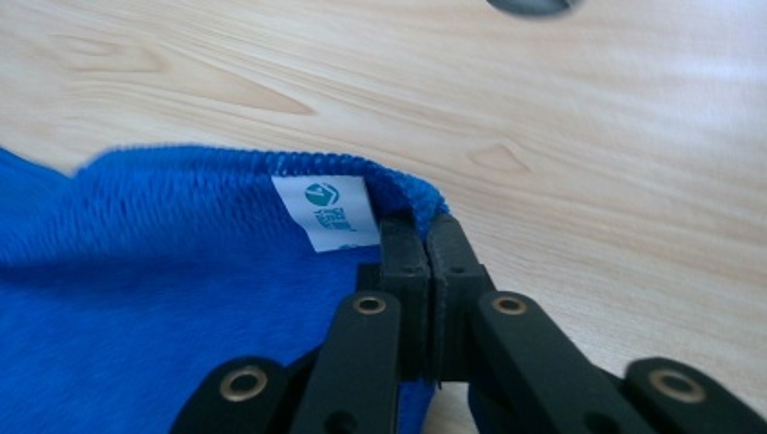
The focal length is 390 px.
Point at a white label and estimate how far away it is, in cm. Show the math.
Position in the image: (326, 201)
Opposite edges: (291, 215), (370, 205)
Apparent size = √((370 − 291)² + (215 − 205)²) = 80 px
Physical size ≈ 2.3 cm
Distance = focal length × physical size ÷ apparent size = 390 × 2.3 ÷ 80 = 11.2 cm
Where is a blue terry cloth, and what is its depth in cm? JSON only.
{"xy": [167, 277], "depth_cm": 11.2}
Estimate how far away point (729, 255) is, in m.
0.125
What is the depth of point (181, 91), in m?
0.163
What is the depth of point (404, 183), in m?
0.102
